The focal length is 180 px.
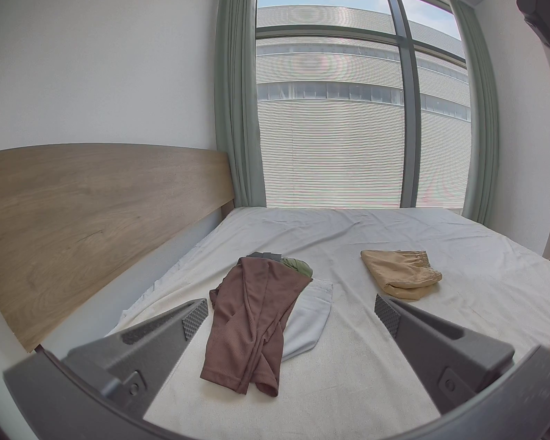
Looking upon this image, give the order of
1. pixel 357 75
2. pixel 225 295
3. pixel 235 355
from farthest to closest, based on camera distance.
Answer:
pixel 357 75 > pixel 225 295 > pixel 235 355

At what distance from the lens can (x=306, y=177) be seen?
4.909 feet

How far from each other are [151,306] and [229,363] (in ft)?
0.991

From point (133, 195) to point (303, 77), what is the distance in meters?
1.535

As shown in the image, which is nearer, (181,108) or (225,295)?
(225,295)

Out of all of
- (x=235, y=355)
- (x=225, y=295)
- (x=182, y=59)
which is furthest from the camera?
(x=182, y=59)

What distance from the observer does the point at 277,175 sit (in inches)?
59.71

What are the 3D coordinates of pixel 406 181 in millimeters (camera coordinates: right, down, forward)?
(1223, -349, 1393)

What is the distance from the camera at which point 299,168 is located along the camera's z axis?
148.4 cm

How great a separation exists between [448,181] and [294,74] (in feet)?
5.853

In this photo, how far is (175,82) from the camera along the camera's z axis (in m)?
0.735

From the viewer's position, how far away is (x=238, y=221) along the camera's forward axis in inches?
46.36

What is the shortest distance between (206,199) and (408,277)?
1056mm

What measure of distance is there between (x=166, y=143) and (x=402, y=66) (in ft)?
6.728

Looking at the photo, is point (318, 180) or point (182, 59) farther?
point (318, 180)

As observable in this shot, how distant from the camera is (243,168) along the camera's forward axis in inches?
55.27

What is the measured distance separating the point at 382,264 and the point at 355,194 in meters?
1.071

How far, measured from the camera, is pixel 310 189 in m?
1.519

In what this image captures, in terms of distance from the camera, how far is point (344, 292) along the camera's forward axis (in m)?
0.518

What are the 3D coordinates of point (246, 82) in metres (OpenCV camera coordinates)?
(-0.234, -1.051, 1.152)

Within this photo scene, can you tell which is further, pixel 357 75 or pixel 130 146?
pixel 357 75

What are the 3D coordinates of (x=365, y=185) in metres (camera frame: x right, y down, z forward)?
(0.812, -0.304, 1.475)

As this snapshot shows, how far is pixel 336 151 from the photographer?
141.6 centimetres
